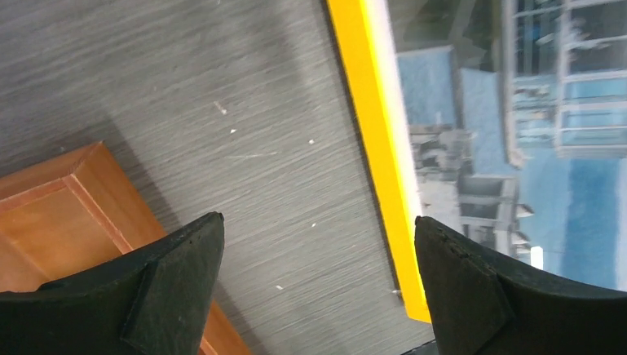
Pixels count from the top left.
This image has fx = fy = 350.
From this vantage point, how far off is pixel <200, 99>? 22.8 cm
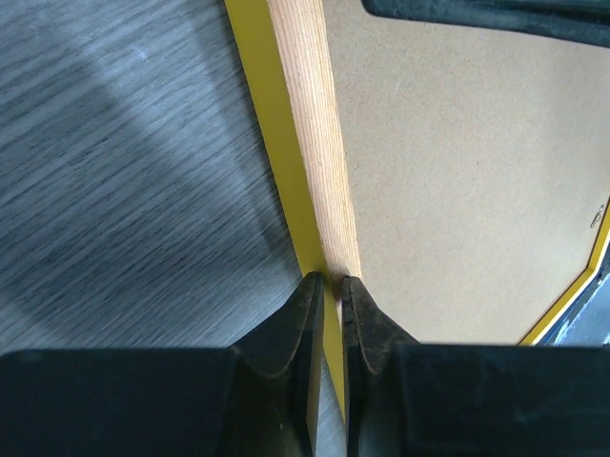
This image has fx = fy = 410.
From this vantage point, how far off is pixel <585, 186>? 31.3 cm
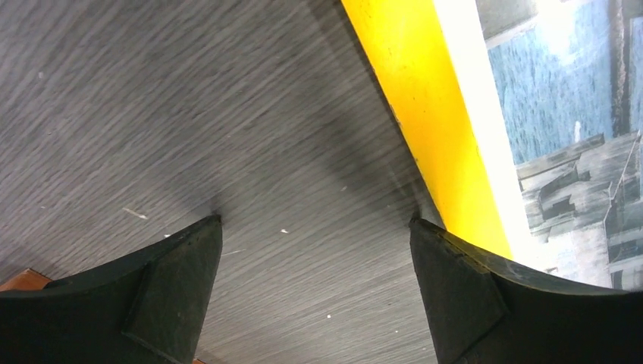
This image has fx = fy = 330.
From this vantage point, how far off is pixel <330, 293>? 18.1 cm
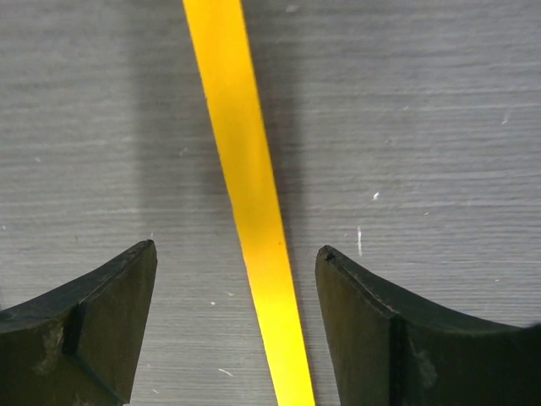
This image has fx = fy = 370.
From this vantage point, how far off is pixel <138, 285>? 12.0 cm
